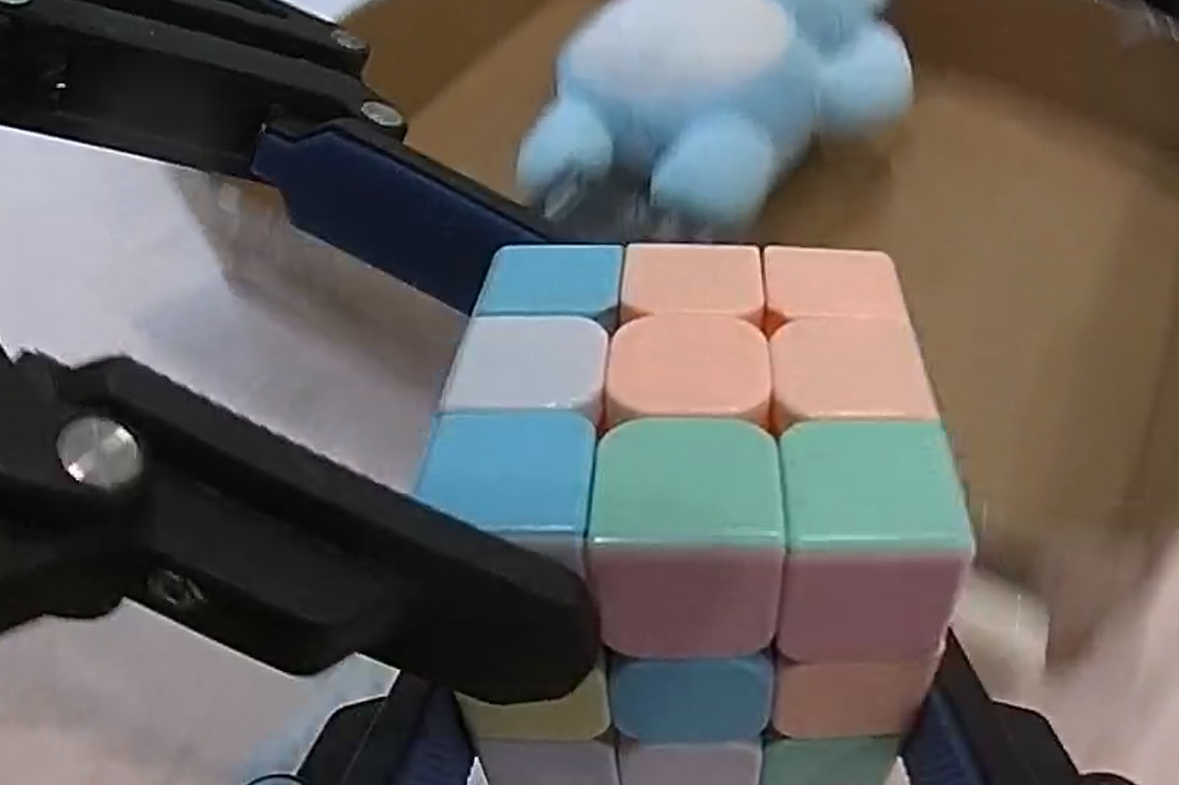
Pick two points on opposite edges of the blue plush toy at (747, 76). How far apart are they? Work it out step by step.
Physical span ≈ 15.1 cm
Endpoints: (566, 45), (908, 104)
Span in the image = √((908 − 566)² + (104 − 45)²) = 347 px
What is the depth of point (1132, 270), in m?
0.388
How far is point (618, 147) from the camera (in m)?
0.364
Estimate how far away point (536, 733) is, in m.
0.105
